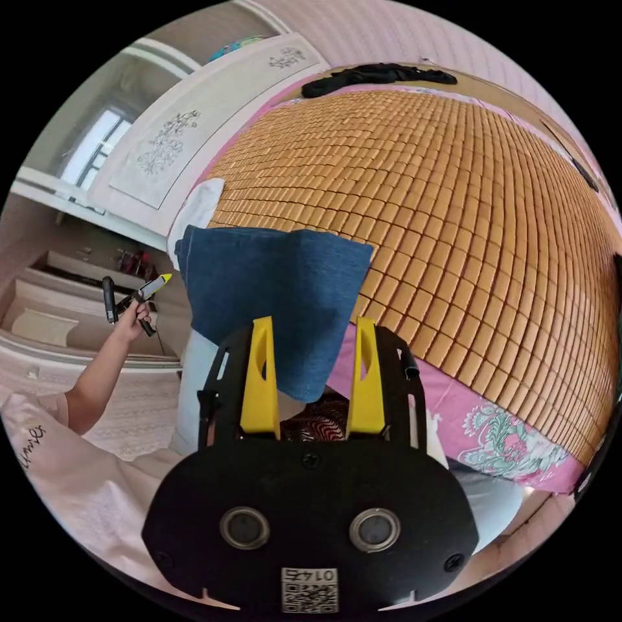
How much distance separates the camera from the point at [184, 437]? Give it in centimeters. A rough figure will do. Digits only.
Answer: 24
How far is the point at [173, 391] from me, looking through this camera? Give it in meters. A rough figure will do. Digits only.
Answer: 1.19
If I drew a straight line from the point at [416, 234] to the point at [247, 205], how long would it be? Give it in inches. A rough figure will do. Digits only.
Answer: 17
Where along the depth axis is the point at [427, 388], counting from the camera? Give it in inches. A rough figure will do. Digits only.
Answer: 8
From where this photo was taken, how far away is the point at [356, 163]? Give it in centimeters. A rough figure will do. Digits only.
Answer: 31
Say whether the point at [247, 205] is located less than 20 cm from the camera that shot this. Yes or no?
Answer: No
